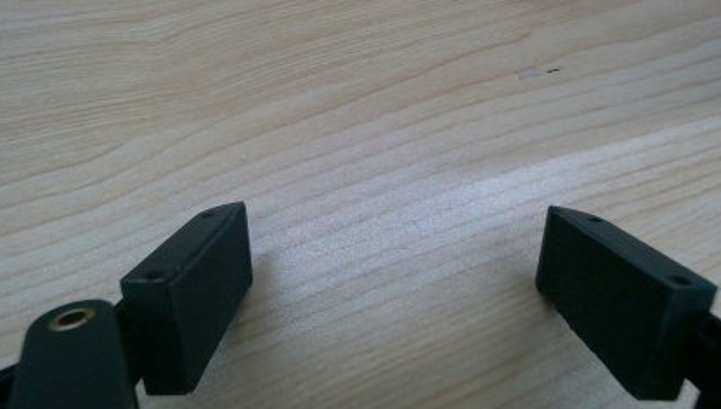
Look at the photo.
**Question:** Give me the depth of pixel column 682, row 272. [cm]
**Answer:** Estimated at 6.3 centimetres.

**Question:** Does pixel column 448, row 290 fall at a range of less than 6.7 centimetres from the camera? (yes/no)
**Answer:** no

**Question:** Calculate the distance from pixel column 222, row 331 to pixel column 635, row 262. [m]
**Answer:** About 0.079 metres apart.

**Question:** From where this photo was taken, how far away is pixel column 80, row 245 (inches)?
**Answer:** 4.3 inches or so.

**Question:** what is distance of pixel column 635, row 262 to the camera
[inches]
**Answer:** Its depth is about 2.6 inches.

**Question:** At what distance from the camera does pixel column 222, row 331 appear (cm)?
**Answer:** Depth: 7.6 centimetres.

